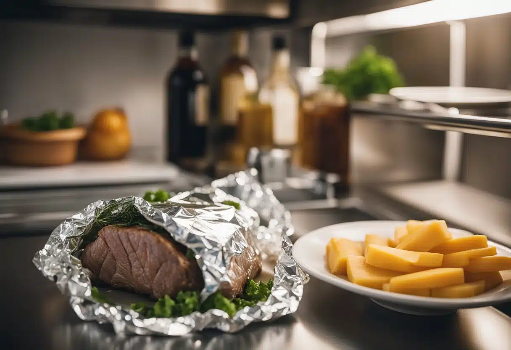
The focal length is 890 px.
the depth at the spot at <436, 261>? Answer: ~0.98 meters
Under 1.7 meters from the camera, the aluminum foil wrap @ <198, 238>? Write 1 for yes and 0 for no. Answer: 1
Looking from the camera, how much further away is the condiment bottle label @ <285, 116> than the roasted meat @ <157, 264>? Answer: ~0.75 meters
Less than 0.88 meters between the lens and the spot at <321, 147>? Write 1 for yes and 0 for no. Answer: 0
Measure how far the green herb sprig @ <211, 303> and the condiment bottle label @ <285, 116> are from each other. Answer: ~0.82 meters
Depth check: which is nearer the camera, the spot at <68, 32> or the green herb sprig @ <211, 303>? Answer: the green herb sprig @ <211, 303>
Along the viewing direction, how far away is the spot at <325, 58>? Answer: ~1.89 meters
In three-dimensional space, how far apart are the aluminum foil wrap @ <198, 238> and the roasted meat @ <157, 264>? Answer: ~0.06 meters
